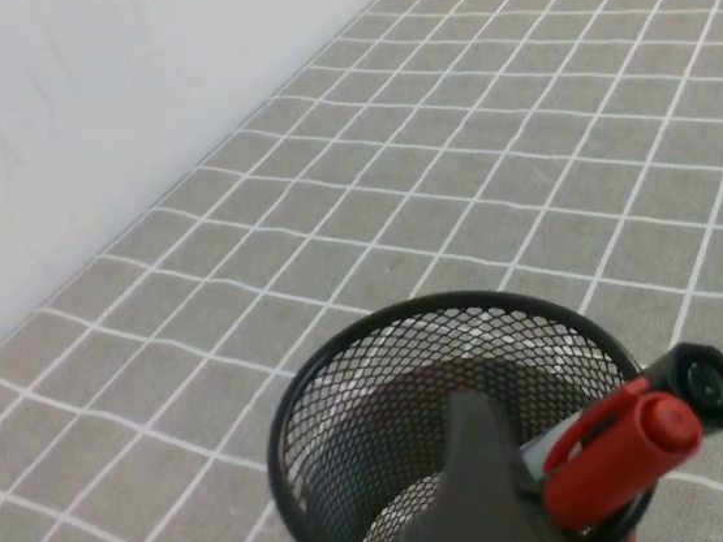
Q1. How far is the surface at column 18, row 172 to the surface at column 265, row 215?
1. 13 centimeters
2. 25 centimeters
A1. 1

Q2. Taking depth into account, what's the distance between the surface at column 138, row 468 and the surface at column 662, row 107?
1. 34 centimeters
2. 71 centimeters
3. 149 centimeters
A2. 1

Q3. Estimate how far from the lens the surface at column 662, row 107 is.
1. 69 centimeters
2. 46 centimeters
3. 104 centimeters
A3. 2

Q4. Does the surface at column 18, row 172 sit beyond the 20 centimeters mark from the camera?
1. No
2. Yes
A4. 2

Q5. What's nearer the camera in this picture, the surface at column 426, row 73 or the surface at column 265, row 215?
1. the surface at column 265, row 215
2. the surface at column 426, row 73
A5. 1

Q6. Say the depth of the surface at column 138, row 468.
1. 33 centimeters
2. 21 centimeters
A6. 1

Q7. Tell me the distance between the surface at column 678, row 22 and the surface at column 426, row 73.
1. 11 centimeters
2. 17 centimeters
A7. 2

